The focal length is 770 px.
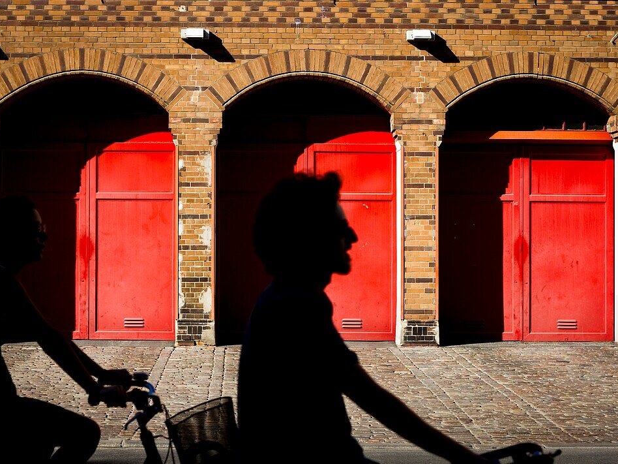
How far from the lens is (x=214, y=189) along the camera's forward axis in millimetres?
11190

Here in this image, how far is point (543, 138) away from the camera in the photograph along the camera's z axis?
11676 millimetres

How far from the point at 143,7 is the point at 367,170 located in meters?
4.08

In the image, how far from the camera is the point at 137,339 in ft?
38.6

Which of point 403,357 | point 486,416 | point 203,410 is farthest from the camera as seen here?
point 403,357

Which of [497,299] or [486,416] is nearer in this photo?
[486,416]

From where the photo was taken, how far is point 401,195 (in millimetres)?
11320

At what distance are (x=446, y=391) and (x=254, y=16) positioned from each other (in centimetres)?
609

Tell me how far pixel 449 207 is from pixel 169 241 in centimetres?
432

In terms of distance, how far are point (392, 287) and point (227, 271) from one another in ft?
8.29

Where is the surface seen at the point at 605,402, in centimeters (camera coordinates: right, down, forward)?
(296, 170, 774)

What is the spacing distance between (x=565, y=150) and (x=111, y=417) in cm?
814

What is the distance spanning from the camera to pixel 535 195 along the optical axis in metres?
11.9

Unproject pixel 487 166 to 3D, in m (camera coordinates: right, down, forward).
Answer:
(2.74, -1.00, 11.88)

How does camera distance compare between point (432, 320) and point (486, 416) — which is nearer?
point (486, 416)

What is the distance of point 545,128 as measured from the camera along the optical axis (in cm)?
1189

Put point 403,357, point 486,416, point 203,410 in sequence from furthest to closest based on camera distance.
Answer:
point 403,357 > point 486,416 > point 203,410

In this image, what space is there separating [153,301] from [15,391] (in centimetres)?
887

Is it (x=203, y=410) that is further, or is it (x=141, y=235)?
(x=141, y=235)

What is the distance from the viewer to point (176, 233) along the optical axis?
11.2 metres

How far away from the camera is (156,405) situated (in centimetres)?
311

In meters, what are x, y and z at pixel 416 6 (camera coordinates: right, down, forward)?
(1.57, -3.31, 11.34)

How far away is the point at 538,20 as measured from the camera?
11.4m
